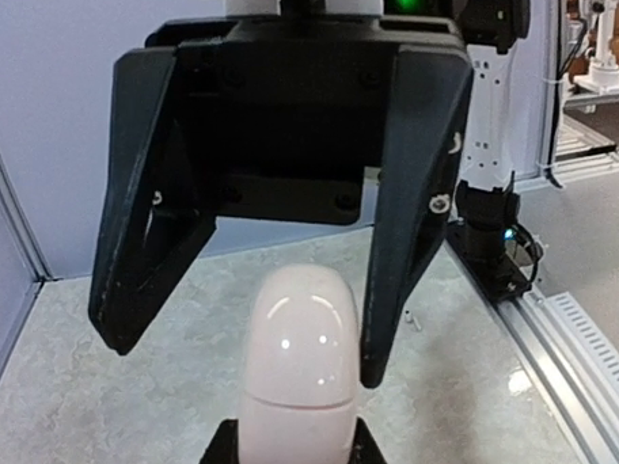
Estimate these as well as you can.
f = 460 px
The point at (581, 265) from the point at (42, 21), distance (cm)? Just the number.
91.6
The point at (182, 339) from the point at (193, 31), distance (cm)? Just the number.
53.9
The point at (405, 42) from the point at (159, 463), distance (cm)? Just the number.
49.0
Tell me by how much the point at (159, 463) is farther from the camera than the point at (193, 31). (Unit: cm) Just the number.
31.3
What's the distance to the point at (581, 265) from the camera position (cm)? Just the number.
62.2
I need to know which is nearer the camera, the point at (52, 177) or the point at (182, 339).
point at (182, 339)
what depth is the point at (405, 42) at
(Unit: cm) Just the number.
11.1
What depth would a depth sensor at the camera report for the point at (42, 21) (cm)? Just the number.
58.4
